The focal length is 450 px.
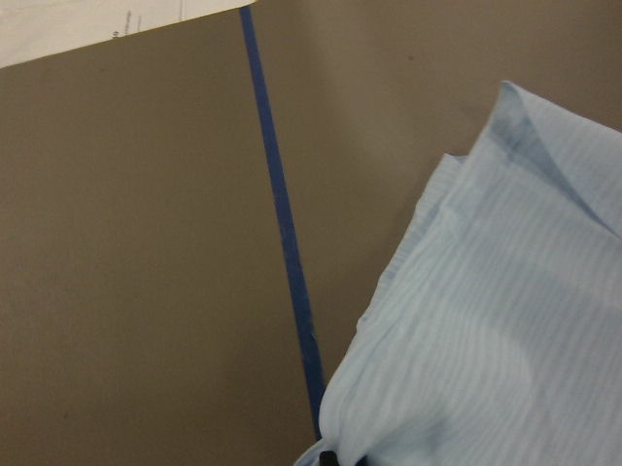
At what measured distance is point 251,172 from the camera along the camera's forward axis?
0.320 meters

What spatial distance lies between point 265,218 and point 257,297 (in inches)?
2.18

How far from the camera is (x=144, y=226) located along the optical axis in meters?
0.312

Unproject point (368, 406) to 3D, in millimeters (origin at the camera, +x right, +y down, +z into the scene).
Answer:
(27, 81, 215)

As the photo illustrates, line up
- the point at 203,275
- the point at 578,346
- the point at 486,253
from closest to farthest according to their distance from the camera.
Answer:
the point at 578,346 < the point at 486,253 < the point at 203,275

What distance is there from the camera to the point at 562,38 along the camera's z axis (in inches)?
13.35

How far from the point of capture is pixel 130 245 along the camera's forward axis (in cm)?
30.6

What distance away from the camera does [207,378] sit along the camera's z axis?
0.839 ft

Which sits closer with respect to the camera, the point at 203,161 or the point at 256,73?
the point at 203,161

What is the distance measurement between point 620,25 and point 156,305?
1.278 feet

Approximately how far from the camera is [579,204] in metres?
0.270

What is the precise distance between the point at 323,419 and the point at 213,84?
0.901 ft

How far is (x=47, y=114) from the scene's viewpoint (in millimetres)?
381

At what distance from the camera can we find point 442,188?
0.941ft

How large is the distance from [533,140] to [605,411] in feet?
0.541

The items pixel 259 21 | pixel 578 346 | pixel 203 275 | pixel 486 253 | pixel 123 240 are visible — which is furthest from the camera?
pixel 259 21

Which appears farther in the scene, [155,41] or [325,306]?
[155,41]

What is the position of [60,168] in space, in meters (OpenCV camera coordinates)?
(-0.194, -0.052, 0.349)

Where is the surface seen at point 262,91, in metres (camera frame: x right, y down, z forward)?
(-0.038, -0.114, 0.357)

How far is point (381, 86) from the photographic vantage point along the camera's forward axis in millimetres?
341

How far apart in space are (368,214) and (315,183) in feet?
0.144

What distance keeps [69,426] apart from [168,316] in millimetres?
80

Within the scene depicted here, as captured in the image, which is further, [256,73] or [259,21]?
[259,21]
